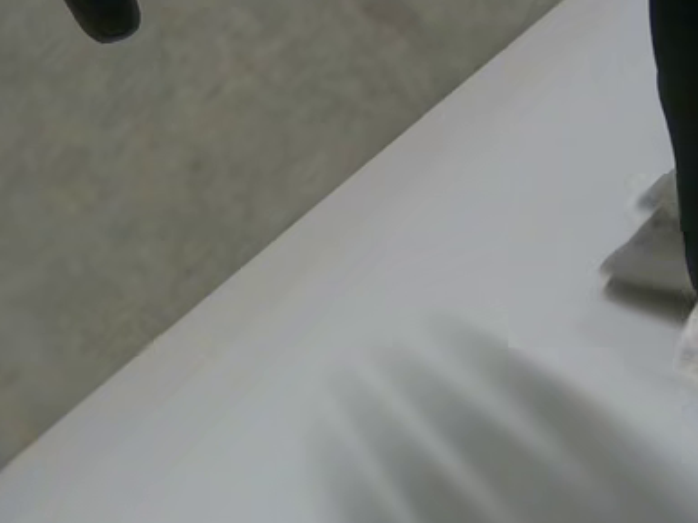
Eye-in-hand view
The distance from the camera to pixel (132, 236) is sixty-six centimetres.
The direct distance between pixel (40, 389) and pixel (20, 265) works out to twelve centimetres.
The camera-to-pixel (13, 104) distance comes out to sixty-one centimetres.
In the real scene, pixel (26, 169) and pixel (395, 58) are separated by thirty-five centimetres, point to point.
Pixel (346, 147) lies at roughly seventy centimetres from the camera.
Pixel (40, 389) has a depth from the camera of sixty-six centimetres.
